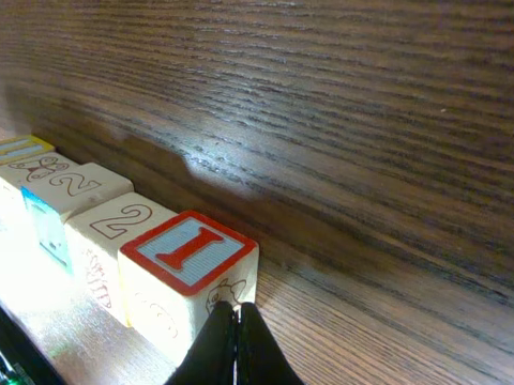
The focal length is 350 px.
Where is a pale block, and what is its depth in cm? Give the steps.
Pixel: (109, 225)
Edge pixels: (90, 292), (132, 192)
Size in the image = √((132 − 90)² + (292 − 192)²) = 108 px
True size ≈ 3.8 cm
Distance from the camera = focal length × true size ÷ size in the image = 350 × 3.8 ÷ 108 = 12.3 cm
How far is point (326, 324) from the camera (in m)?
0.098
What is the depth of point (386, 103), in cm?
6.8
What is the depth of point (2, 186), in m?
0.143
